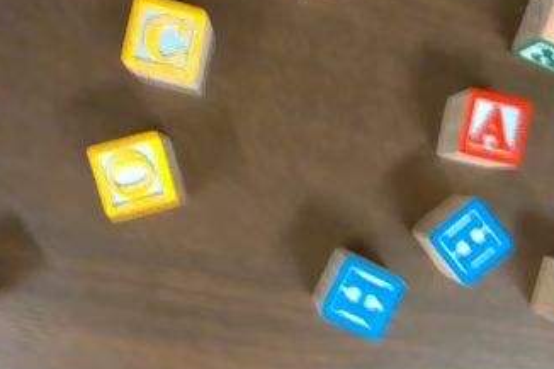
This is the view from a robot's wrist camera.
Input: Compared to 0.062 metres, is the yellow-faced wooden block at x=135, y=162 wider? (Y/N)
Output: N
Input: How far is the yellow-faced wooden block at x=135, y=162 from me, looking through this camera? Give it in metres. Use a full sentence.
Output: From the viewpoint of this photo, the yellow-faced wooden block at x=135, y=162 is 0.230 metres away.
